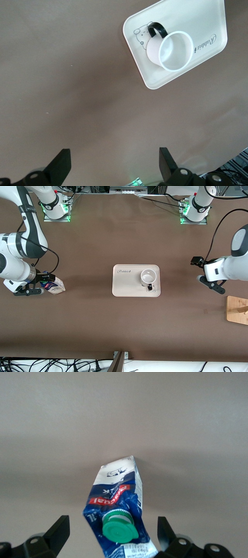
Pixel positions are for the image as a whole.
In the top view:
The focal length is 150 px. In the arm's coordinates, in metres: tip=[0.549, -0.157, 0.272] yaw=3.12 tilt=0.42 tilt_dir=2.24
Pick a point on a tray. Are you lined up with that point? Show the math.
Tray: at (150, 79)
Where the gripper would land: (92, 79)
Gap right in the image ≈ 0.172 m
Gap up in the image ≈ -0.021 m
Image right, in the arm's axes = (cos(yaw), sin(yaw)) = (cos(3.12), sin(3.12)) = (-1.000, 0.022)
Image up, in the arm's axes = (-sin(yaw), cos(yaw)) = (-0.022, -1.000)
Move = gap right · image right + gap up · image up = 0.172 · (-1.000, 0.022) + (-0.021) · (-0.022, -1.000) = (-0.172, 0.025) m
Target = tip + move = (0.549, -0.157) + (-0.172, 0.025) = (0.377, -0.132) m
Distance to move = √((-0.172)² + 0.025²) = 0.174 m
Lined up (within 0.02 m)? 0.174 ≥ 0.02, so no
